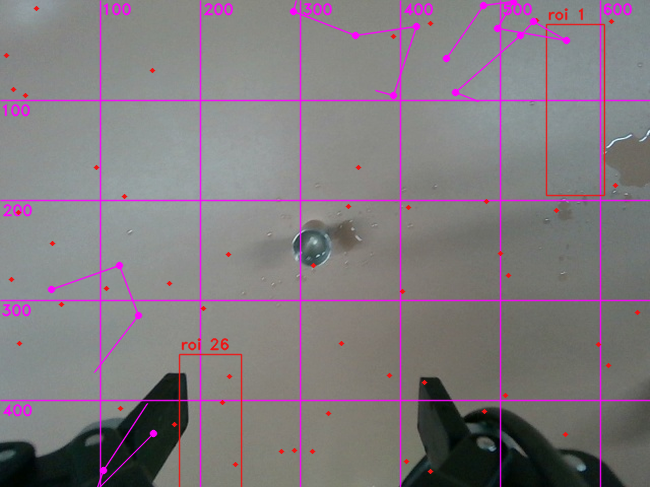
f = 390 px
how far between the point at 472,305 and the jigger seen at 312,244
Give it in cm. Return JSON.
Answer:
{"answer_cm": 29.4}
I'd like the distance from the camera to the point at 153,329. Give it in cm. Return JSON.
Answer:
{"answer_cm": 63.4}
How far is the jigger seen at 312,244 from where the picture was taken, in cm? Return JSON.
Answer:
{"answer_cm": 50.1}
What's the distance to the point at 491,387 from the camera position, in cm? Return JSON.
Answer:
{"answer_cm": 64.9}
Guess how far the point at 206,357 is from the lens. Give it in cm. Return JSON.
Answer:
{"answer_cm": 64.3}
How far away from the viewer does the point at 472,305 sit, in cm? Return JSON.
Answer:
{"answer_cm": 62.3}
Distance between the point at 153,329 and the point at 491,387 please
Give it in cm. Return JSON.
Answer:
{"answer_cm": 56.1}
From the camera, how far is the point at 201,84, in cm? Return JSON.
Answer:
{"answer_cm": 56.2}
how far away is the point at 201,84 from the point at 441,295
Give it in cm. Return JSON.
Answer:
{"answer_cm": 48.0}
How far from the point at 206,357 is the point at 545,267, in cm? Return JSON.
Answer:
{"answer_cm": 56.0}
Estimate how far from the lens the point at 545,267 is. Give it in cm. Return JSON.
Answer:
{"answer_cm": 61.0}
